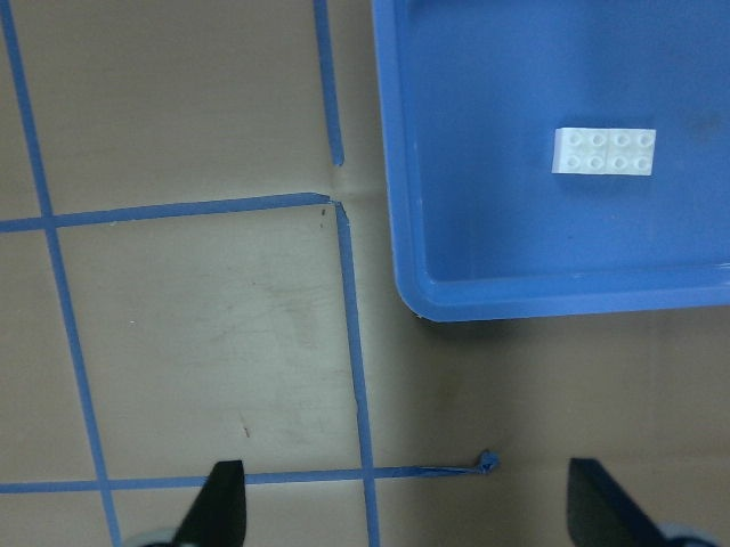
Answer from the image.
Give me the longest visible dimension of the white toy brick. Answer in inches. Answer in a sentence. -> I'd say 2.7 inches.
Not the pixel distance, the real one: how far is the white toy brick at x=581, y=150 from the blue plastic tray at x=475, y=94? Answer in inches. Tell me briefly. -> Estimated: 3.4 inches.
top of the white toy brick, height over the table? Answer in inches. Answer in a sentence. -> It reaches 0.8 inches.
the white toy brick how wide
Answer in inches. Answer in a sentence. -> It's about 1.2 inches across.
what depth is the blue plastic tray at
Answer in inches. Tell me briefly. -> Somewhere near 15.4 inches.
